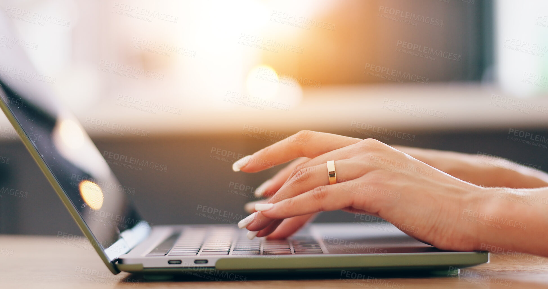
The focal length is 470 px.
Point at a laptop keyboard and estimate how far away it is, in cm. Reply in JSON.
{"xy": [230, 243], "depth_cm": 28.8}
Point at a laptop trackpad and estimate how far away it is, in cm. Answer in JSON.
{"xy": [366, 238], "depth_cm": 30.7}
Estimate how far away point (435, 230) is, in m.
0.26
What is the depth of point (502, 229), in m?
0.25
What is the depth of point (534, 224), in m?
0.25
